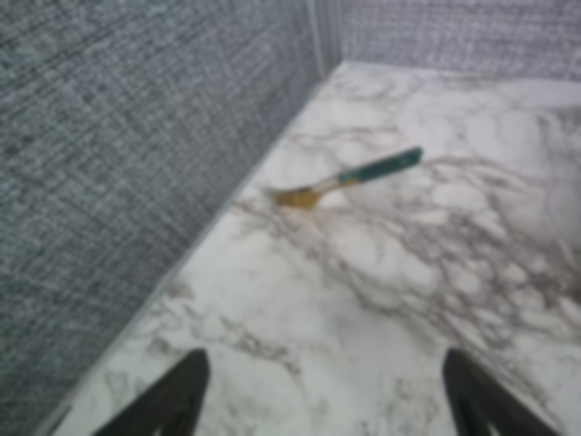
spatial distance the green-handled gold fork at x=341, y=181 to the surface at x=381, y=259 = 104mm
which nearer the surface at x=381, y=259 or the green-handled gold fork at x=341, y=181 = the surface at x=381, y=259
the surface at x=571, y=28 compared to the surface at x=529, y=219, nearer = the surface at x=529, y=219
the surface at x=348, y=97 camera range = 397mm
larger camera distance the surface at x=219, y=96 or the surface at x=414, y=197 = the surface at x=219, y=96
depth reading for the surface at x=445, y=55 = 391mm
